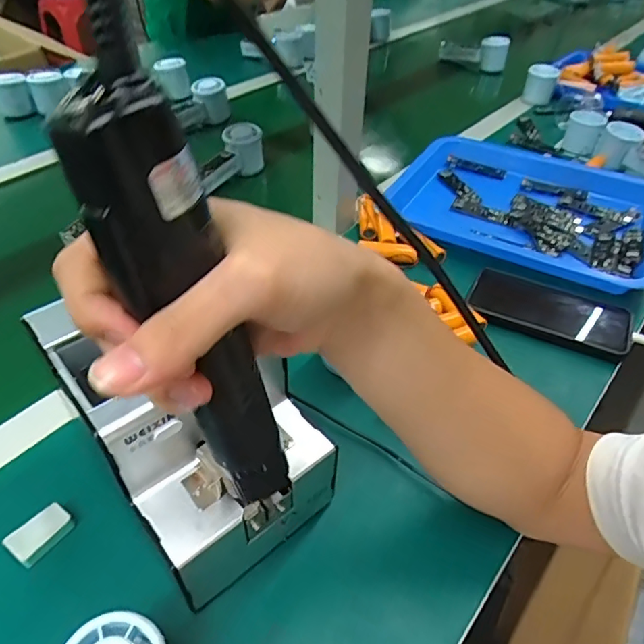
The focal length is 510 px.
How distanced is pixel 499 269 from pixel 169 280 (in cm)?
49.6

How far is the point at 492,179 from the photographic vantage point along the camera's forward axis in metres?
0.777

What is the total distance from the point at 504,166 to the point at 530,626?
0.667 m

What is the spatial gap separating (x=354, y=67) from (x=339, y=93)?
0.100 feet

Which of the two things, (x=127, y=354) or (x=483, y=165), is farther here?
(x=483, y=165)

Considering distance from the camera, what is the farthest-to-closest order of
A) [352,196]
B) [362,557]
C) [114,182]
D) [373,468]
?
[352,196], [373,468], [362,557], [114,182]

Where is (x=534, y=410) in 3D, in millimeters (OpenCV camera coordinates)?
(135, 56, 327)

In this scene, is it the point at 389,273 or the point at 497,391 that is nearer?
the point at 389,273

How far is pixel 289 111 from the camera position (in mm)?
1216

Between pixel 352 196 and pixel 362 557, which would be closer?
pixel 362 557

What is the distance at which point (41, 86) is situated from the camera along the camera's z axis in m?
0.898

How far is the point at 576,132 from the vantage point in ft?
2.748

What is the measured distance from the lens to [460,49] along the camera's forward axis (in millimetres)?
1232

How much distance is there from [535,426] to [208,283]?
23.8cm

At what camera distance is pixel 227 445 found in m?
0.238

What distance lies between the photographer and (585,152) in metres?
0.844

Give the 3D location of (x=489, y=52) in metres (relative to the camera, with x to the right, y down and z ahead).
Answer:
(0.386, -0.620, 1.186)

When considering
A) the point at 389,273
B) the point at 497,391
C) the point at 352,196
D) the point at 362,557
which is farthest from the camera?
the point at 352,196

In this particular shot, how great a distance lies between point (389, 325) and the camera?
0.804ft

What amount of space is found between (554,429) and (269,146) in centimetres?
104.3

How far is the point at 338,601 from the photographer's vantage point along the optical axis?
35.8cm

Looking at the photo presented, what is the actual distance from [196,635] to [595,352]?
433 millimetres

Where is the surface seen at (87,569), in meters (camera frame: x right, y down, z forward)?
(-0.167, 0.176, 0.366)
